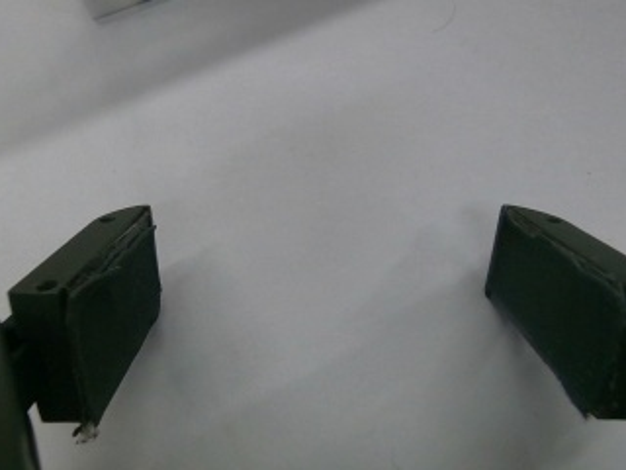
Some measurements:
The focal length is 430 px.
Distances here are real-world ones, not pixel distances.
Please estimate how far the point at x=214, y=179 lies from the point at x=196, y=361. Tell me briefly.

About 5 cm.

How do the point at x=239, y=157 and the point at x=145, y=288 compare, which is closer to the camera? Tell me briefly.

It looks like the point at x=145, y=288 is nearer.

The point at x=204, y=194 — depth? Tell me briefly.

Around 12 cm.

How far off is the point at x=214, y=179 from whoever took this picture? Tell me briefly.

That's 12 cm.

